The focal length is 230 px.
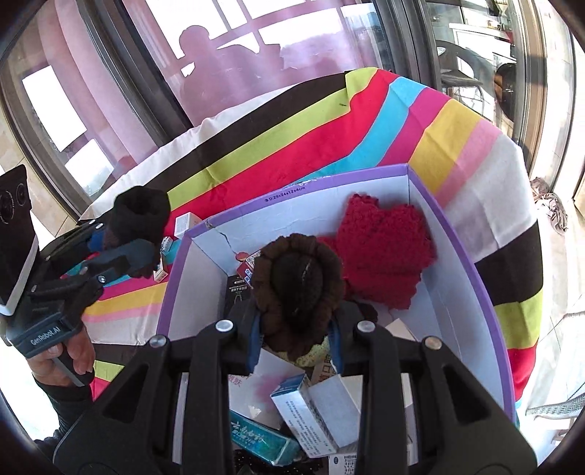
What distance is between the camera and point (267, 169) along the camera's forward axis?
382 millimetres

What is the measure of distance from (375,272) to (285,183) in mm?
234

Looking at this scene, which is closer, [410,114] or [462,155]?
[462,155]

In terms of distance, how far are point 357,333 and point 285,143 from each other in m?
0.34

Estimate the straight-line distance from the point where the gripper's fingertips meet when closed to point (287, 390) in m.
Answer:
0.08

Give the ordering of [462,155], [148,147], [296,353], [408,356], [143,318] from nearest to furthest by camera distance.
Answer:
[408,356] → [296,353] → [462,155] → [143,318] → [148,147]

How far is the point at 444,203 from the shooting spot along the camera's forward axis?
17.1 cm

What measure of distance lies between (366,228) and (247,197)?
0.853 feet

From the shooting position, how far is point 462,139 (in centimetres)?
13.2

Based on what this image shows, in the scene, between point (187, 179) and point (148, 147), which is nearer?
point (187, 179)

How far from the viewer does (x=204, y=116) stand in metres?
0.46

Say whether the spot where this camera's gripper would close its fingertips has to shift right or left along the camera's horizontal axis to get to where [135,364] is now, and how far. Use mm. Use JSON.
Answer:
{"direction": "left", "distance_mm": 56}

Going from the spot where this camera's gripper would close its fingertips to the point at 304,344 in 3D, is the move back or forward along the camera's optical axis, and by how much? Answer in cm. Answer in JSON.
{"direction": "back", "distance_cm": 4.0}

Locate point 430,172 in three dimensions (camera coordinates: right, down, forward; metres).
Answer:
(0.127, -0.053, 0.182)

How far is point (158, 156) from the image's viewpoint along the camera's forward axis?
38.0 centimetres

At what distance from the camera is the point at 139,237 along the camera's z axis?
0.331 ft

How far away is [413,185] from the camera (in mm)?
174

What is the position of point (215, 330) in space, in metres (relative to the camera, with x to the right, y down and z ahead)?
(-0.030, 0.039, 0.074)

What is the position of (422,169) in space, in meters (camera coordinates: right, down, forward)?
(0.124, -0.058, 0.190)

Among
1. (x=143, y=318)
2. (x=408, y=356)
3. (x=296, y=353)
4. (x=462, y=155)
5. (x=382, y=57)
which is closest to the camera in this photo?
(x=408, y=356)

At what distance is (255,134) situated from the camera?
360mm

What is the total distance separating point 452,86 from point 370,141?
1759 millimetres

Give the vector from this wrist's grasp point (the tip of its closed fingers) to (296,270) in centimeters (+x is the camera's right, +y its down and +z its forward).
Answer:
(-0.1, -1.8, -3.4)

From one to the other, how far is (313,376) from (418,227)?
0.16m

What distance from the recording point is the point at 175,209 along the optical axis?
43.5 cm

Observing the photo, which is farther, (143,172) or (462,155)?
(143,172)

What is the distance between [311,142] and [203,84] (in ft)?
1.00
